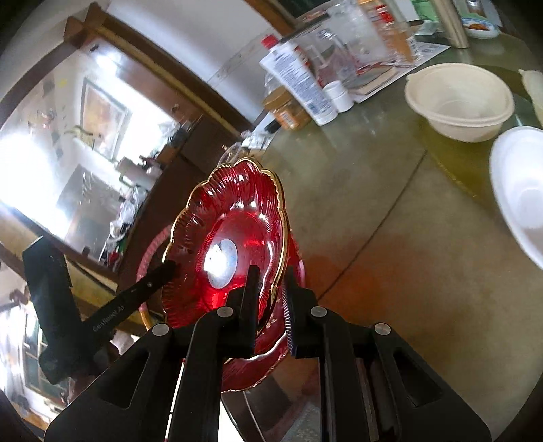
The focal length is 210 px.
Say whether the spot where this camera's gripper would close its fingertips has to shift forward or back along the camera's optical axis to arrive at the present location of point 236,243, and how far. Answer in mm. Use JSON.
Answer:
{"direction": "forward", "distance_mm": 44}

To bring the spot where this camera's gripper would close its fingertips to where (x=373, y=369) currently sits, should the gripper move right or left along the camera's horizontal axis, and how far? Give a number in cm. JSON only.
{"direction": "right", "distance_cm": 3.5}

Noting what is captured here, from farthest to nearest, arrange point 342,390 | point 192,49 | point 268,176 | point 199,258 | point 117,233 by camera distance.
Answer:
point 192,49 > point 117,233 > point 199,258 > point 268,176 > point 342,390

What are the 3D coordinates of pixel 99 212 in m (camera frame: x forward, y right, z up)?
(0.934, -0.996, 0.058)

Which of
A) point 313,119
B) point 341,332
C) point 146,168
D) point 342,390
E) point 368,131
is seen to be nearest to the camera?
point 342,390

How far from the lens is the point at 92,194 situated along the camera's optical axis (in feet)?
3.024

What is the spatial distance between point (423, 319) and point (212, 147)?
1.444m

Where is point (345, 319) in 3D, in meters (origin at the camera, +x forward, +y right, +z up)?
(0.183, 0.077, -0.096)

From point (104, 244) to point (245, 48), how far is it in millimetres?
1645

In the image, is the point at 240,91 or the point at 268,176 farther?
the point at 240,91

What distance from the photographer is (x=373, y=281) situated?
0.603ft

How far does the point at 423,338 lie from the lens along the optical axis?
0.122 meters

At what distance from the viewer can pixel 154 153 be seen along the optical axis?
3.737 feet

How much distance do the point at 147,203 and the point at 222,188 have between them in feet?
3.225

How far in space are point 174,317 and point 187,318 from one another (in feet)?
0.040

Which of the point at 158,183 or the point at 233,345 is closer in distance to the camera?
the point at 233,345

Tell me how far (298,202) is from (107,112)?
9.667ft

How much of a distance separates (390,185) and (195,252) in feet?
0.763

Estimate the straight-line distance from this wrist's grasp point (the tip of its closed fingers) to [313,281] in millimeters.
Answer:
119

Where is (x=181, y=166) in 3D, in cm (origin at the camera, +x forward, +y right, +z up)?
(114.3, -52.3, 33.6)

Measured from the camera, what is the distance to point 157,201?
100.6 centimetres

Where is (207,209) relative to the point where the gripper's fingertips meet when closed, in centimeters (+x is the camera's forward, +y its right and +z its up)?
(7.1, -6.2, 4.9)

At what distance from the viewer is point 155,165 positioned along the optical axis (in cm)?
106.8

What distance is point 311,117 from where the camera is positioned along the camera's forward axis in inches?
14.02

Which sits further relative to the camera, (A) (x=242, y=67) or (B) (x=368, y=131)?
(A) (x=242, y=67)

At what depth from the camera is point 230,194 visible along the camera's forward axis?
0.187 meters

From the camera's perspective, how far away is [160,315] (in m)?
0.878
